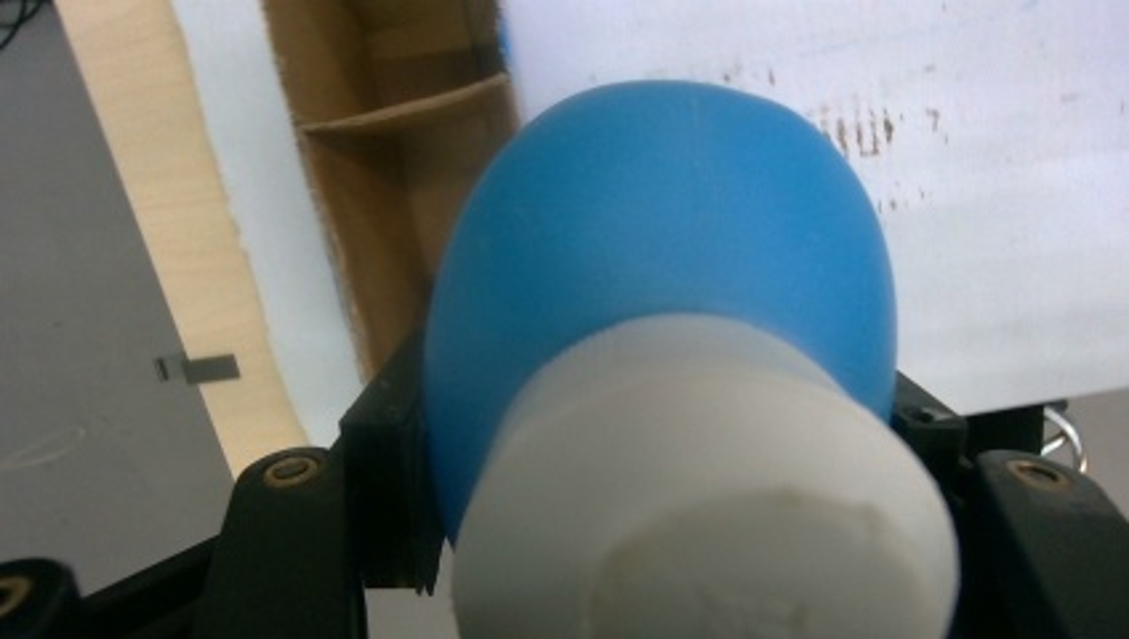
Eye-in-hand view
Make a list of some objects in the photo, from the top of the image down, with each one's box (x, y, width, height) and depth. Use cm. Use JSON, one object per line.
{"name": "cardboard box", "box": [264, 0, 253, 373], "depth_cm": 25.8}
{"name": "cardboard box", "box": [501, 0, 628, 413], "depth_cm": 41.9}

